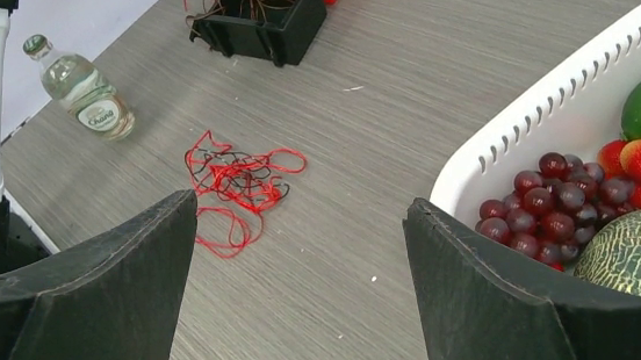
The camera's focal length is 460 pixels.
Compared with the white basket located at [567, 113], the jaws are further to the left in the image.
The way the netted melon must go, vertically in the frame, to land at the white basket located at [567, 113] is up.
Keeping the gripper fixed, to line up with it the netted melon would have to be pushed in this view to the left.
